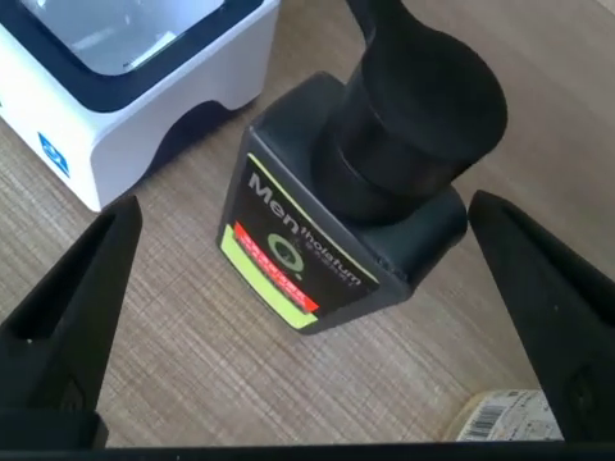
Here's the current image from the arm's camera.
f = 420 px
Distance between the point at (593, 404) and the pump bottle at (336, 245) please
2.6 inches
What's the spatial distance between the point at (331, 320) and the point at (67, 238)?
4.9 inches
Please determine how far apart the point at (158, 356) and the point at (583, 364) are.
6.0 inches
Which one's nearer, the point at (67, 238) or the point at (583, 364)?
the point at (583, 364)
